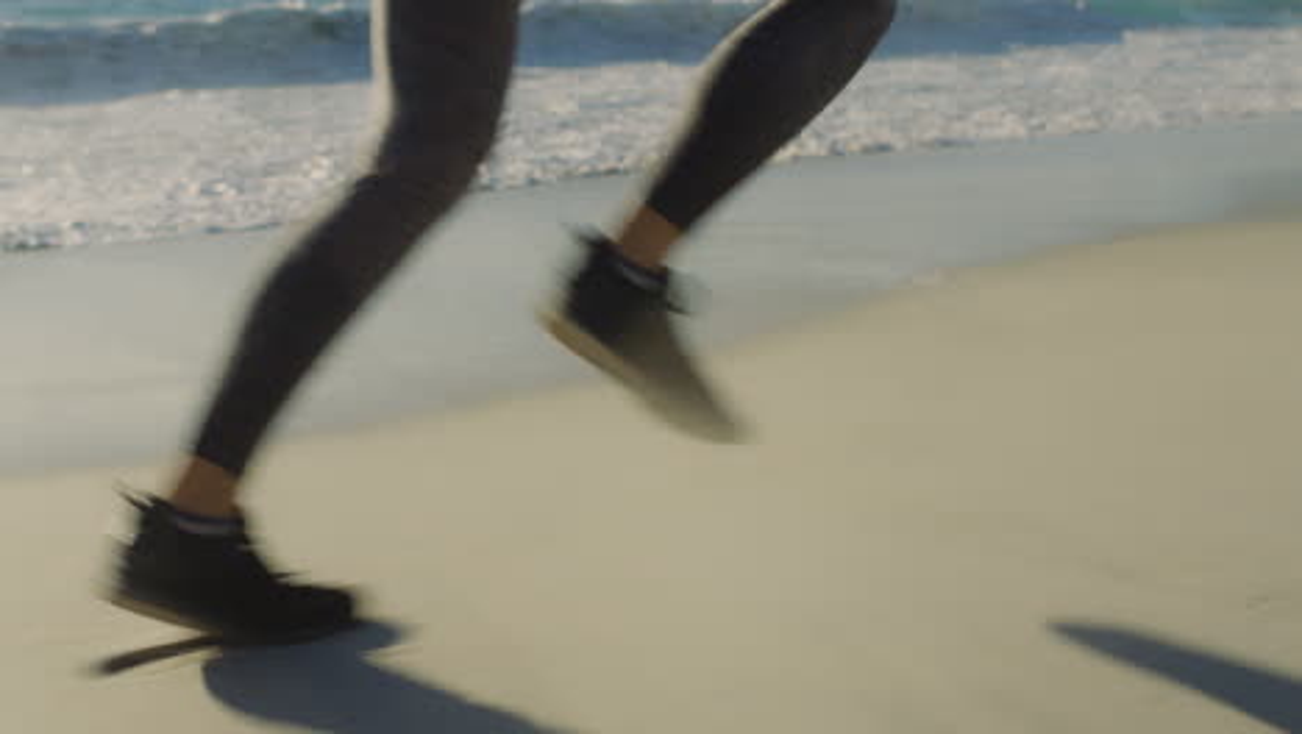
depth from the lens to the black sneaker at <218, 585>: 230 centimeters.
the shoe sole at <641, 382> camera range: 256 centimeters.
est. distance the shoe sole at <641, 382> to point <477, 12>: 50 centimeters.
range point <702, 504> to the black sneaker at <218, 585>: 73 centimeters.
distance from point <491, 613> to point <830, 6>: 79 centimeters.
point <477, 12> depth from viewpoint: 228 centimeters.
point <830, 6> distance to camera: 255 centimeters.
